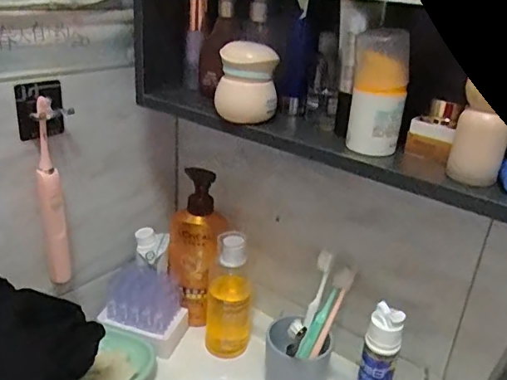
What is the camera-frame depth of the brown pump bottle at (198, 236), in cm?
70.6
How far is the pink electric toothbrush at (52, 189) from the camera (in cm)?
59.3
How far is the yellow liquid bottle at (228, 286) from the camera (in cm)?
68.6
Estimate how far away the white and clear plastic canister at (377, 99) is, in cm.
45.3
